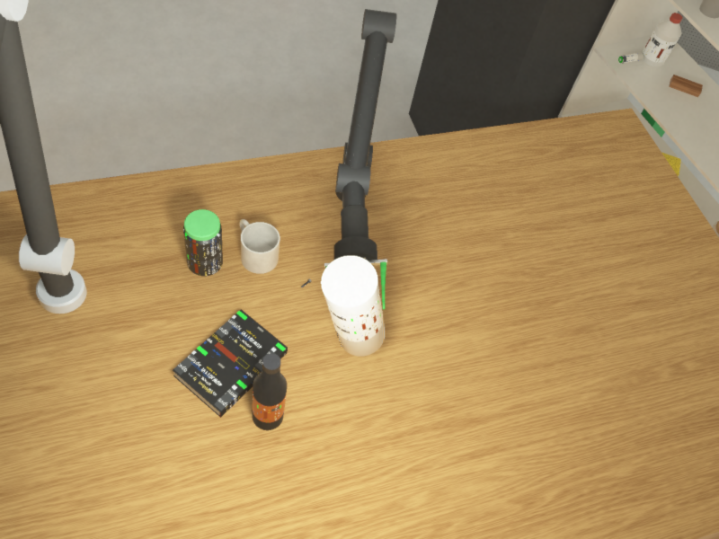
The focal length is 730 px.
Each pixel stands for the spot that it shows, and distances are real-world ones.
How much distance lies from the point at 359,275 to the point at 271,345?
1.258ft

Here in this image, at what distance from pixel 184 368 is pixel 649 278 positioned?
3.521 feet

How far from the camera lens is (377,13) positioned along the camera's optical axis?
1.396 m

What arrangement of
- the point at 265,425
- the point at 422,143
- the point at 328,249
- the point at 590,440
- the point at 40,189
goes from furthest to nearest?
the point at 422,143 > the point at 328,249 > the point at 590,440 > the point at 265,425 > the point at 40,189

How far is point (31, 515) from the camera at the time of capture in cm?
124.5

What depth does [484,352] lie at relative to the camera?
60.67 inches

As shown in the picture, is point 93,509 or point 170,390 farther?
point 170,390

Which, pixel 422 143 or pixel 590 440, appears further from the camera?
pixel 422 143

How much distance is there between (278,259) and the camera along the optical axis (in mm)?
1590

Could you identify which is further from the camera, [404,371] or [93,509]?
[404,371]

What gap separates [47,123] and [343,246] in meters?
1.848

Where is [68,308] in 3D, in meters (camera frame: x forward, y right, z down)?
(1.450, -0.577, 0.078)

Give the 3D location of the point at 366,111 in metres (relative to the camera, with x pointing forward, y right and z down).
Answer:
(1.392, 0.013, -0.300)

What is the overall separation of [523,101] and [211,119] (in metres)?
1.220

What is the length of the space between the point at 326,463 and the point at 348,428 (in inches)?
3.20

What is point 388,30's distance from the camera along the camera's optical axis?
54.98 inches

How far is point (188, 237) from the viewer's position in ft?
4.762

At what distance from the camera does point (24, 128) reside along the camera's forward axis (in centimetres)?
114.0

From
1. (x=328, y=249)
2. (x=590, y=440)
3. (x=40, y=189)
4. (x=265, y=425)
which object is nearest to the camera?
(x=40, y=189)

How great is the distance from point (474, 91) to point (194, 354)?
1395 millimetres

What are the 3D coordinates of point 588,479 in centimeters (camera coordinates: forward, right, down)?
(141.5, 44.3, 40.6)

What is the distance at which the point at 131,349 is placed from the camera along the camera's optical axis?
4.720 ft

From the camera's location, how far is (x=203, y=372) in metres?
1.404
